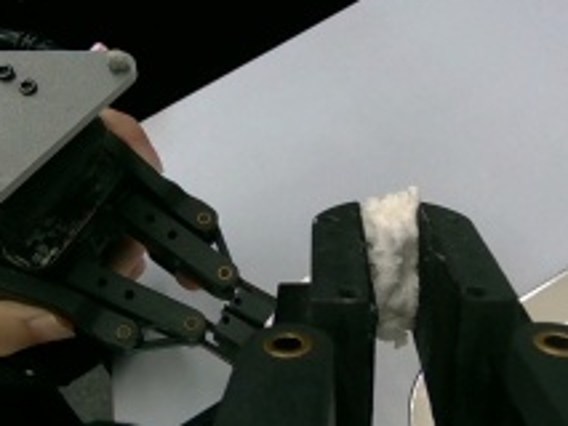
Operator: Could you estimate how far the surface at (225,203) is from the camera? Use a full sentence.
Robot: The estimated depth of the surface at (225,203) from the camera is 36.4 centimetres.
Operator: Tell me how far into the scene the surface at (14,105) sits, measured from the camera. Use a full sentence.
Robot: Relative to the camera, the surface at (14,105) sits at a depth of 15.8 centimetres.
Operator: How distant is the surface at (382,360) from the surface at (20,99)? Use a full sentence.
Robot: The distance from the surface at (20,99) to the surface at (382,360) is 16.3 centimetres.
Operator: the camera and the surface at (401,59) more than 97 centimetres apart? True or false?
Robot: false
